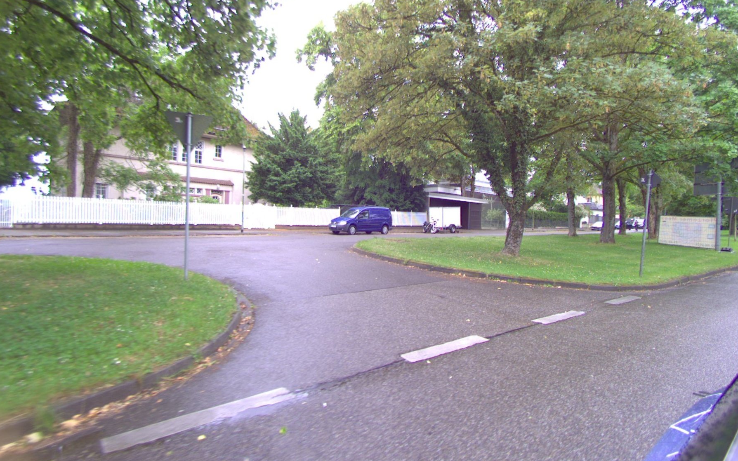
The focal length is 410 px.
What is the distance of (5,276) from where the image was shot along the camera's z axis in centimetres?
653

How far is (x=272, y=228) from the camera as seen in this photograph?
27.3 metres

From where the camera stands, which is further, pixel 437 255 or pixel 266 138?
pixel 266 138

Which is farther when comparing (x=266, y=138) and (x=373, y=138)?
(x=266, y=138)

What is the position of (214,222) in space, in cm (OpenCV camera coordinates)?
(-931, -47, 2428)

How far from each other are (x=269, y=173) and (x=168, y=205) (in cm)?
748

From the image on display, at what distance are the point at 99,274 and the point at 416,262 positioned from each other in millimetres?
7914

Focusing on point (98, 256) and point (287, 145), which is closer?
point (98, 256)

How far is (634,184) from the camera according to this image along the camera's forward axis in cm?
3778

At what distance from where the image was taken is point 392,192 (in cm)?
3685

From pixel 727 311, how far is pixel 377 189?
96.8ft

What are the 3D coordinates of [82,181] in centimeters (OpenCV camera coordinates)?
(-1483, -244, 2065)

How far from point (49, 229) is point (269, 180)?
13.3 m

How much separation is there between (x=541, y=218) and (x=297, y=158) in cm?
3996

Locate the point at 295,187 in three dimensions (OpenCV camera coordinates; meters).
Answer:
(-5.19, -2.89, 28.43)

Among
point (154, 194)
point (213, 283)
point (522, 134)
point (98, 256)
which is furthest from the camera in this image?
point (154, 194)

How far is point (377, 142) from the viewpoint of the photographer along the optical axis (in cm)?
1781

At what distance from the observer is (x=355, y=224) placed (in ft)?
85.2

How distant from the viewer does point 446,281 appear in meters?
9.66

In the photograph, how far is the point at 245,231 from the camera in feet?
74.1

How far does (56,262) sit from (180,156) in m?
23.3

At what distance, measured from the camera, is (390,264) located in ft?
38.8

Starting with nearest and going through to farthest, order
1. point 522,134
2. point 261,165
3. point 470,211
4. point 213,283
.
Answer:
point 213,283 → point 522,134 → point 261,165 → point 470,211
